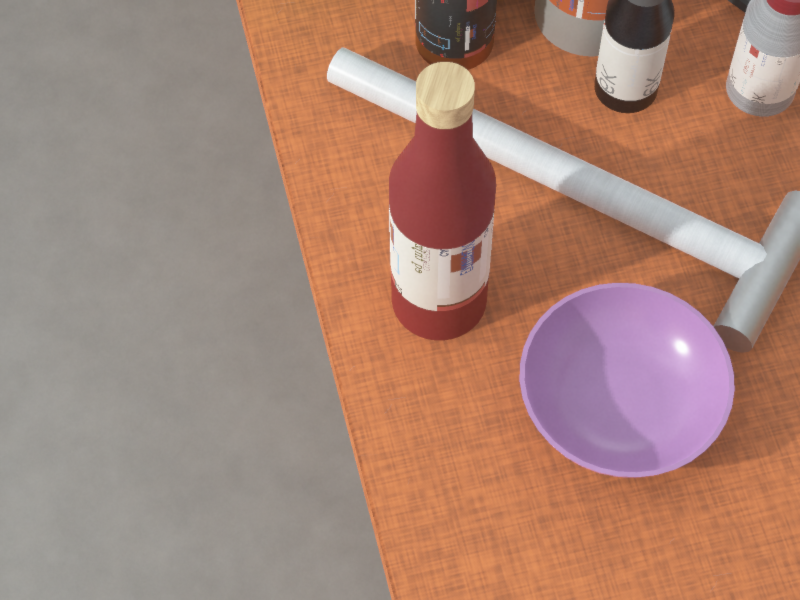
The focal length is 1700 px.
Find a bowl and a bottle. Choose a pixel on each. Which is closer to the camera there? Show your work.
Bowl: pixel (626, 380), depth ≈ 103.6 cm
Bottle: pixel (441, 211), depth ≈ 92.4 cm
Depths: 92.4 < 103.6
Answer: bottle
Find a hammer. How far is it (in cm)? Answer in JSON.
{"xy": [618, 202], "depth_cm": 107.3}
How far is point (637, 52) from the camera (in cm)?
107.1
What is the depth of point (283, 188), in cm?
196.4
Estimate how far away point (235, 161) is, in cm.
198.1
